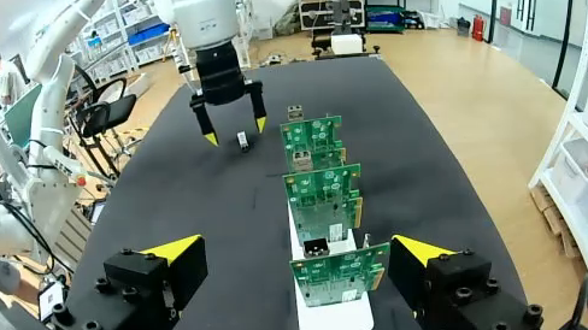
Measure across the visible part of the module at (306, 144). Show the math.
True size ≈ 6.0 cm
Endpoints: (284, 148), (338, 140)
Size in the image = √((338 − 284)² + (148 − 140)²) = 55 px
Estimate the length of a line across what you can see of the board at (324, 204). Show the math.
True size ≈ 6.7 cm
Endpoints: (292, 210), (362, 199)
Size in the image = √((362 − 292)² + (210 − 199)²) = 71 px
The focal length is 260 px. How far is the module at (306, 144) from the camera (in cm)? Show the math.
Distance = focal length × true size ÷ size in the image = 260 × 6.0 ÷ 55 = 28.4 cm
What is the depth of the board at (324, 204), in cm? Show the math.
Distance = focal length × true size ÷ size in the image = 260 × 6.7 ÷ 71 = 24.5 cm
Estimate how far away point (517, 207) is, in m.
1.046
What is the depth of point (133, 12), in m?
3.107
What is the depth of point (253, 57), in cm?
293.3
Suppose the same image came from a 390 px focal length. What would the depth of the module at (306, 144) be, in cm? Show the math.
Distance = focal length × true size ÷ size in the image = 390 × 6.0 ÷ 55 = 42.5 cm
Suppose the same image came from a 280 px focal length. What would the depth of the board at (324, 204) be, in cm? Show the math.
Distance = focal length × true size ÷ size in the image = 280 × 6.7 ÷ 71 = 26.4 cm
